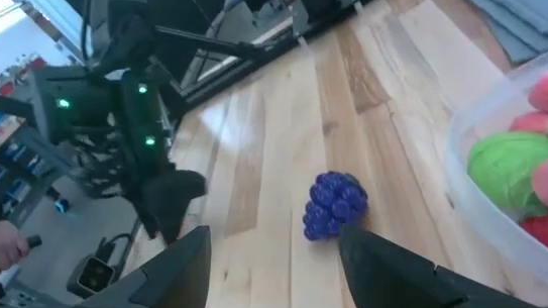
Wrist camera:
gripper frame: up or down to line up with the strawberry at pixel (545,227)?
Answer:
down
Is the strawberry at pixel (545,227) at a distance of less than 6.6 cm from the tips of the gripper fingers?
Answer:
no
